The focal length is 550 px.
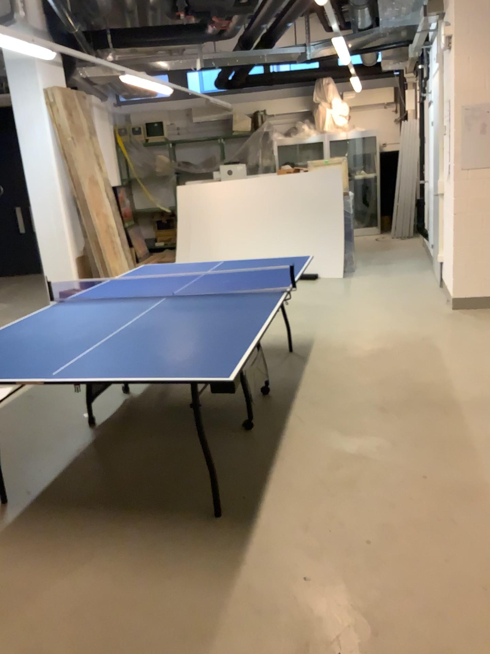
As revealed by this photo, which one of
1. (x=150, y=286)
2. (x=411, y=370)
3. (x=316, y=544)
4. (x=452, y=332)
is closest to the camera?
(x=316, y=544)

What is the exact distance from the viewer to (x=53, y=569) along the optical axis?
218 centimetres

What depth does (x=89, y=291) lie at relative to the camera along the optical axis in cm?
351

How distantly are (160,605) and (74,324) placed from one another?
148 centimetres

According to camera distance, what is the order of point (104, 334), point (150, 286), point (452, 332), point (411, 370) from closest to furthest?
point (104, 334)
point (150, 286)
point (411, 370)
point (452, 332)

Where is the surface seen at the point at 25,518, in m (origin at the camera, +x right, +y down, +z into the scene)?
(-1.01, 0.92, 2.54)

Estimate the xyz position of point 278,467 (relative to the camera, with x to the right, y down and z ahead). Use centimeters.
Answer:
(17, 74, 276)

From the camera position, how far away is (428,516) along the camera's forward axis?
230cm

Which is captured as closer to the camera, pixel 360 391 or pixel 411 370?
pixel 360 391

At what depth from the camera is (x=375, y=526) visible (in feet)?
7.43

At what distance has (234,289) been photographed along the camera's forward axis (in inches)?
127

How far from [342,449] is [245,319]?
0.89m

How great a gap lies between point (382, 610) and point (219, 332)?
1.27 meters

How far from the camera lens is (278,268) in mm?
3410

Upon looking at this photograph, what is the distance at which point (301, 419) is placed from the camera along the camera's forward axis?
3.27 metres

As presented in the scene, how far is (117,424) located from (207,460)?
1.17m

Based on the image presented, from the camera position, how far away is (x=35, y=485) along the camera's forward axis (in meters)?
2.81

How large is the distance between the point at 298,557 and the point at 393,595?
0.38 m

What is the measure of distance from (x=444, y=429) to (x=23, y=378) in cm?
217

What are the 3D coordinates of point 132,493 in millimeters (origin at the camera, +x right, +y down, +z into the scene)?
(-540, 840, 2658)

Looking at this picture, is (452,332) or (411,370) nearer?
(411,370)

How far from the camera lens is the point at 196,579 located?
2.05 metres

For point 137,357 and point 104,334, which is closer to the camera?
point 137,357
